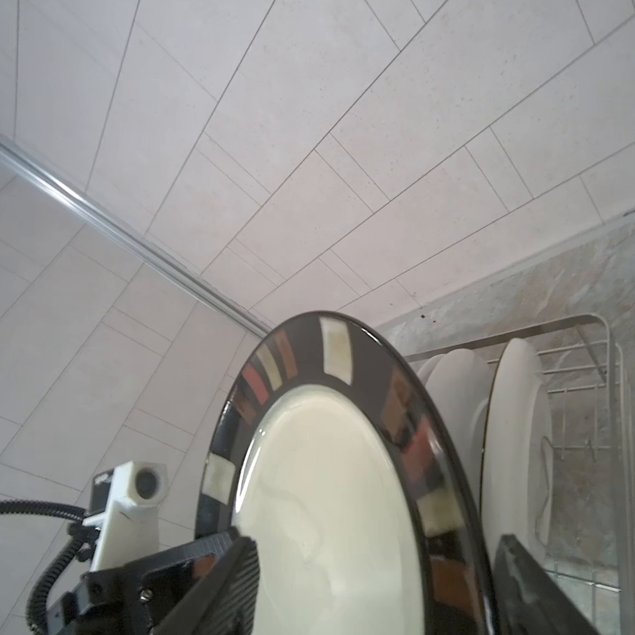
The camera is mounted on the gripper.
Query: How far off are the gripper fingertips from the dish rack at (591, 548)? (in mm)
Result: About 337 mm
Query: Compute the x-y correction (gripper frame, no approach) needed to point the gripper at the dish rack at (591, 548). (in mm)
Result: 201 mm to the right, then 218 mm down
